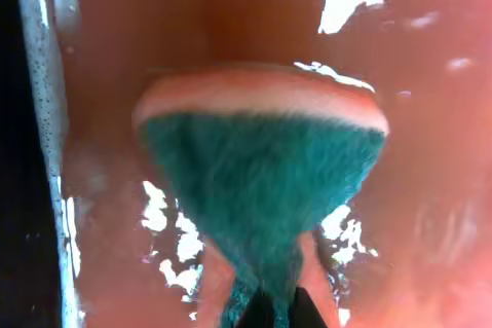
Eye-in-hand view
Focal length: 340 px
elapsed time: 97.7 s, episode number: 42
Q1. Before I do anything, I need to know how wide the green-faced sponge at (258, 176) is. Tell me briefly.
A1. Best guess: 0.059 meters.

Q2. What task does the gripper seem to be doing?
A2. Possibly wiping a shiny surface with a sponge

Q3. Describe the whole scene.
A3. A close, blurry view shows a dark gripper at the bottom edge pinching a sponge-like item with a teal-green face and an orange-pink edge. Behind it is a shiny reddish-orange surface with bright white reflections. A pale strip and a very dark area run along the left side.

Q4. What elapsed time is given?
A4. 97.7 s

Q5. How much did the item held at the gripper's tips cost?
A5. The photo gives no way to tell what it cost.

